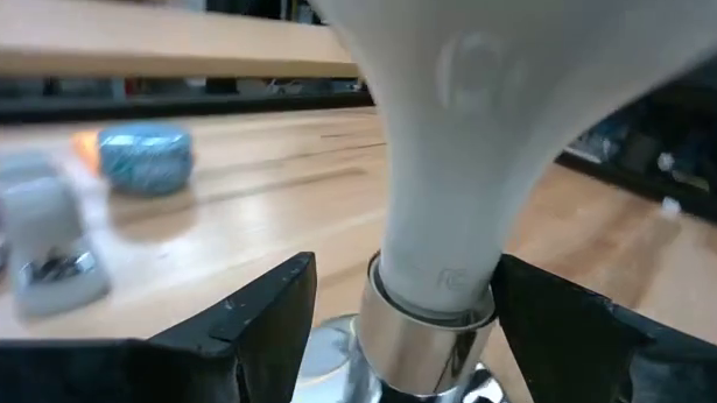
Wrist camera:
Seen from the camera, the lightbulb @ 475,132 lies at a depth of 6.7 cm.
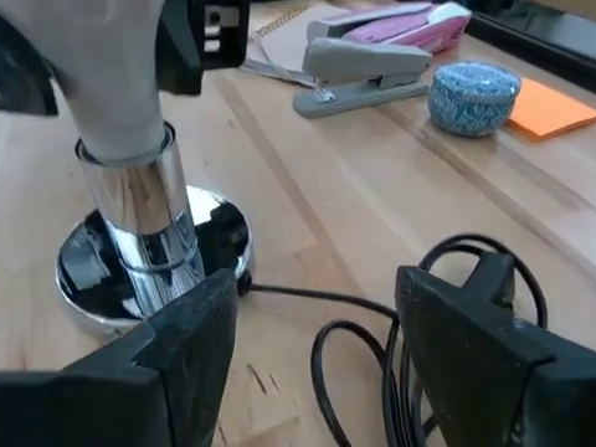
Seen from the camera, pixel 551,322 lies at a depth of 19.3 cm.
